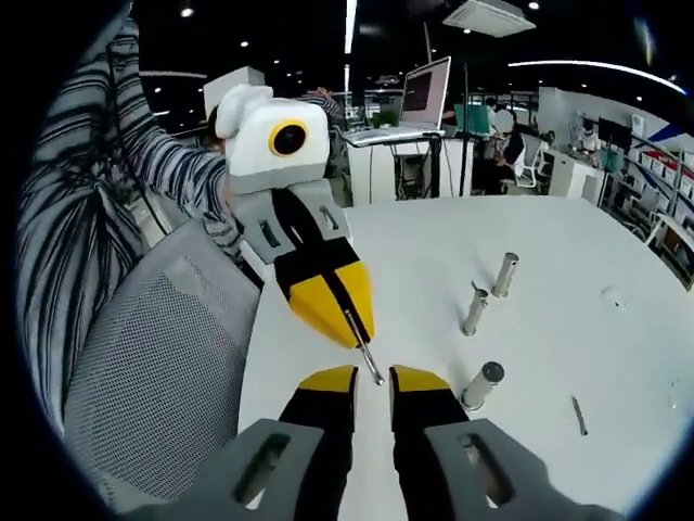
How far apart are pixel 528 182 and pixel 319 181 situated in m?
2.615

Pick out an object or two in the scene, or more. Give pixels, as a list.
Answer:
- cotter pin [362, 347]

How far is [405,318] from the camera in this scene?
27.5 cm

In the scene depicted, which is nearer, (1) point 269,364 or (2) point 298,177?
(2) point 298,177

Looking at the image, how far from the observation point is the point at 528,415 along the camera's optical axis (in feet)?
0.475

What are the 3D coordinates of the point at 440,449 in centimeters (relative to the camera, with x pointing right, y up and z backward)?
(2.1, -4.7, -4.3)

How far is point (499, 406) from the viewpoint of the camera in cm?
16.4

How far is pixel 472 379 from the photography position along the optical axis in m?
0.196

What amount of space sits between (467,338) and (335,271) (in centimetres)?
18.9

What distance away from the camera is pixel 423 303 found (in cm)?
29.3

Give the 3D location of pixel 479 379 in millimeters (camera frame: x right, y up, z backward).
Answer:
(92, -87, -145)

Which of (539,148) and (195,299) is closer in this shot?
(195,299)

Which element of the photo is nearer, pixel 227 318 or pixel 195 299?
pixel 195 299

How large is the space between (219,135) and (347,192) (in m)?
2.976

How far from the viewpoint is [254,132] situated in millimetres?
113

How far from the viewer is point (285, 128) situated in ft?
0.395

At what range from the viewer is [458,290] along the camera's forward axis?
304 millimetres

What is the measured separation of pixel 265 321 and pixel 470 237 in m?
0.389
